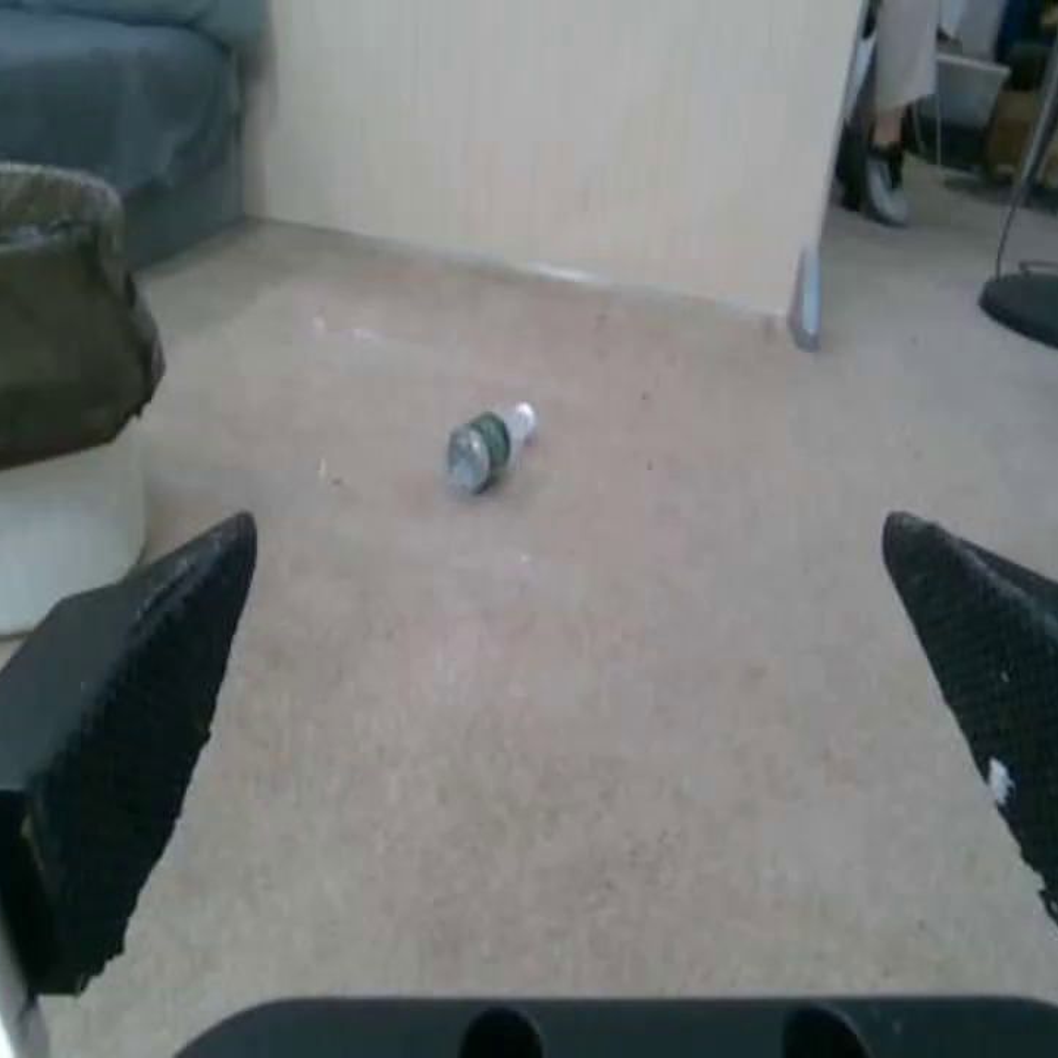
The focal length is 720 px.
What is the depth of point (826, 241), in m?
1.990
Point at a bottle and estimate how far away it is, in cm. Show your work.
Position in the image: (487, 445)
Edges: (470, 421), (509, 465)
Span in the image = √((509 − 470)² + (465 − 421)²) = 59 px
Physical span ≈ 6.9 cm
Distance from the camera = focal length × physical span ÷ span in the image = 720 × 6.9 ÷ 59 = 84.2 cm
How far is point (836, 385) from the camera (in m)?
1.210
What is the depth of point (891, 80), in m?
2.191
